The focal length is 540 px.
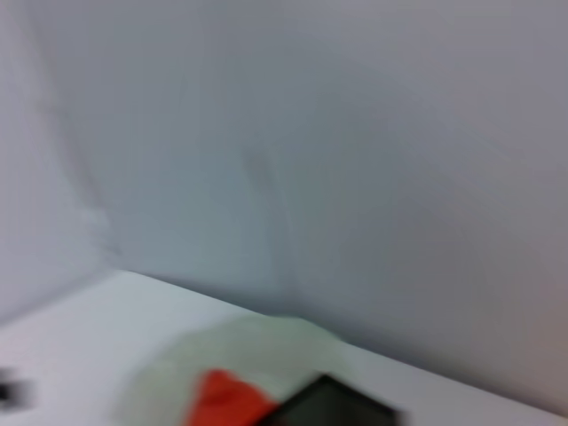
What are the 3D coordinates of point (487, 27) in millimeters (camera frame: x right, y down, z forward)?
(139, -131, 381)

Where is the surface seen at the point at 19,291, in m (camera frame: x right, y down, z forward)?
(-0.418, 0.120, 0.839)

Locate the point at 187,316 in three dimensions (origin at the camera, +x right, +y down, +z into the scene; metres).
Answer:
(-0.139, 0.139, 0.733)

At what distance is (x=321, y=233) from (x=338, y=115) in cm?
14.4

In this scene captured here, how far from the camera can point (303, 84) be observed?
521mm

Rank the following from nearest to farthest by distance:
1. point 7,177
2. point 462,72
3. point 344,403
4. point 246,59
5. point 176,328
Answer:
point 344,403 < point 462,72 < point 246,59 < point 176,328 < point 7,177

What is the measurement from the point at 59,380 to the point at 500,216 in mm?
526

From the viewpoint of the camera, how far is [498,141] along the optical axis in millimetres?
415

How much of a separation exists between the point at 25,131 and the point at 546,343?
2.475ft

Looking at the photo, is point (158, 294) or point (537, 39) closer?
point (537, 39)

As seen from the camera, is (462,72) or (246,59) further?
(246,59)

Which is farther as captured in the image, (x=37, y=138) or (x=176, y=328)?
(x=37, y=138)

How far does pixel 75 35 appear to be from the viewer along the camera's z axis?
0.713 m

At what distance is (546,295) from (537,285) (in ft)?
0.035

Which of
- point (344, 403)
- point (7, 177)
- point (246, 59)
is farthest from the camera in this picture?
point (7, 177)

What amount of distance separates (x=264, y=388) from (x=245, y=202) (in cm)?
22.4

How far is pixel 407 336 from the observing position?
0.570 metres

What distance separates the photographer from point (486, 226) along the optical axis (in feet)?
1.493

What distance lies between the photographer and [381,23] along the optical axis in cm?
43.9

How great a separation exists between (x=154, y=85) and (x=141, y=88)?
0.027 metres

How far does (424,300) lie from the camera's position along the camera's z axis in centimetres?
53.7

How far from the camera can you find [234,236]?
2.299ft

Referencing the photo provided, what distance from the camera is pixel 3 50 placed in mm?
791
